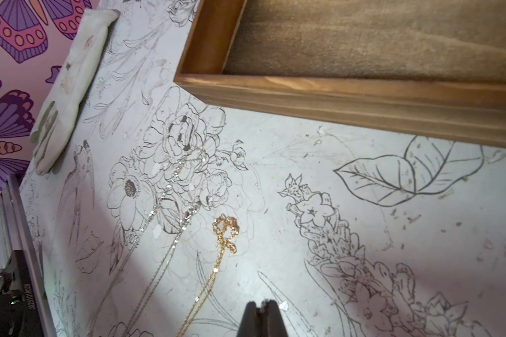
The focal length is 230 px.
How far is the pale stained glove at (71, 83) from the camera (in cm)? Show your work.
True span ≈ 25.6 cm
Edges: (35, 171), (103, 9)
Span in the image = √((103 − 35)² + (171 − 9)²) = 176 px
Depth = focal length × true span / span in the image = 230 × 25.6 / 176 = 33.5 cm
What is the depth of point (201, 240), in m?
0.179
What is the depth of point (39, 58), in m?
0.437
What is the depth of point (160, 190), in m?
0.217
